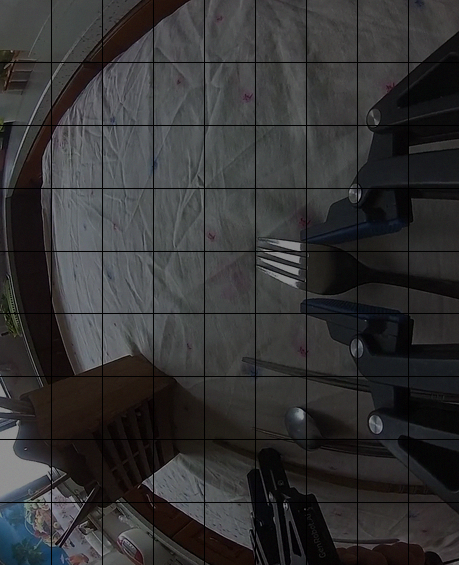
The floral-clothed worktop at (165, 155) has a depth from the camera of 17.3 cm.
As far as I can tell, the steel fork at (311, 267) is 11.4 cm from the camera.
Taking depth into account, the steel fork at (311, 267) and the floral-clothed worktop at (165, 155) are 13.8 cm apart.
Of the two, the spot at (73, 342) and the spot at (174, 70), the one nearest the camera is the spot at (174, 70).
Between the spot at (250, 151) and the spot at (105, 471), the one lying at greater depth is the spot at (105, 471).
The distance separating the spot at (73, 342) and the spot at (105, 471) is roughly 29.8 cm.
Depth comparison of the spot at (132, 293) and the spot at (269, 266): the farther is the spot at (132, 293).
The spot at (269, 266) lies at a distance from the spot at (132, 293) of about 15.5 cm.
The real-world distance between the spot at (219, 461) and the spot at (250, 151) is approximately 28.1 cm.
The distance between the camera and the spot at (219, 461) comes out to 22.4 cm.
